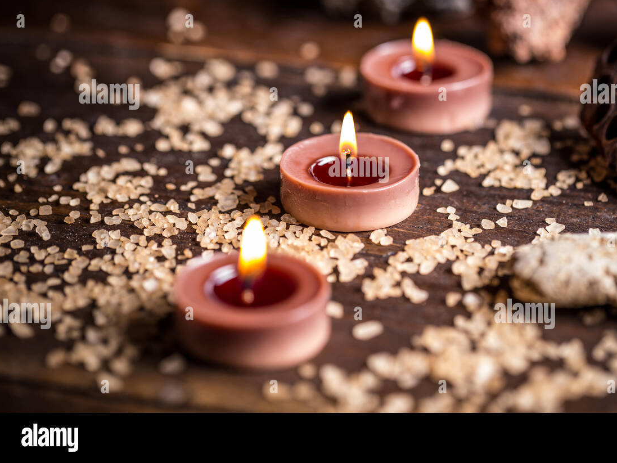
<question>Can you tell how far the burning tea light candle at 253,307 is from the camera?</question>
<answer>25.6 centimetres, roughly.</answer>
<question>What is the depth value of the candle flame at 252,254?</question>
<answer>Roughly 25.9 centimetres from the viewpoint.</answer>
<question>From the viewpoint of this shot, is the dark red liquid wax at 260,287 under 20 centimetres away? Return a boolean.</question>
<answer>False</answer>
<question>The spot at pixel 568,275 is how far from the camera?</question>
<answer>Maybe 26.6 centimetres.</answer>
<question>How far into the scene is the spot at pixel 305,95, counting from the camera?</question>
<answer>Around 39.2 centimetres.</answer>
<question>Is the distance from the camera to the spot at pixel 565,261 greater than the distance to the spot at pixel 75,124? Return a boolean.</question>
<answer>False</answer>
<question>The burning tea light candle at 253,307 from the dark red liquid wax at 260,287, distance?</question>
<answer>Close to 0.7 centimetres.</answer>
<question>Tell me how far it is between the spot at pixel 75,124 and the candle flame at 252,254.</question>
<answer>Roughly 13.1 centimetres in a straight line.</answer>
